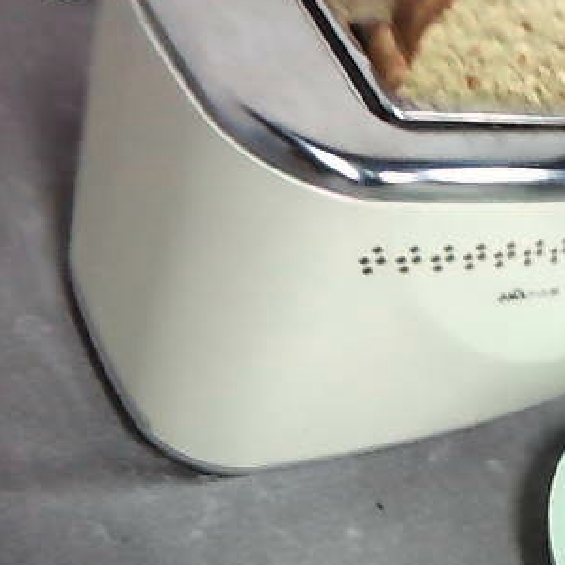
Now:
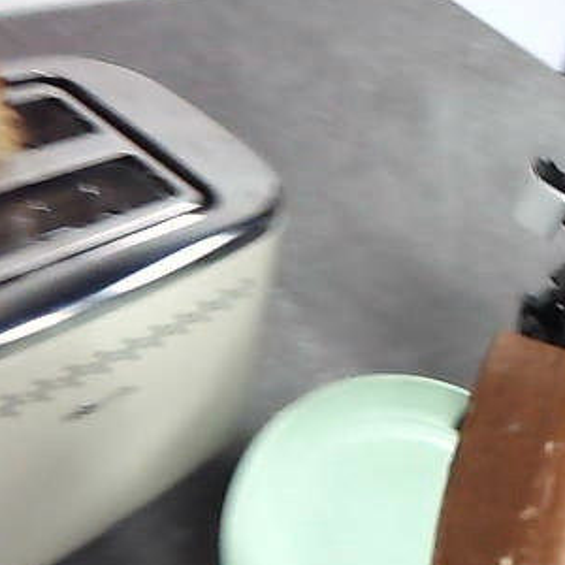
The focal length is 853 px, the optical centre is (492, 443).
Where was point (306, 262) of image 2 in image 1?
out of view
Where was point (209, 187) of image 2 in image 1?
out of view
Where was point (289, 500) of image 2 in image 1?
out of view
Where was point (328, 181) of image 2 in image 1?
out of view
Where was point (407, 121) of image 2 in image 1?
out of view
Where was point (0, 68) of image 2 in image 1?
out of view
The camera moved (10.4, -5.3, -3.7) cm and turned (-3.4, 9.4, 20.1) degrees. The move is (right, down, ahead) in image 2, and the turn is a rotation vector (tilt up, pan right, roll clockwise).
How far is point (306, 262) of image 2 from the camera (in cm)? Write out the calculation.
Same point in image 1: out of view, so can't triangulate
Estimated depth ≈ 67.8 cm
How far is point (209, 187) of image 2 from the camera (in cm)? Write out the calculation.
Same point in image 1: out of view, so can't triangulate
Estimated depth ≈ 39.1 cm
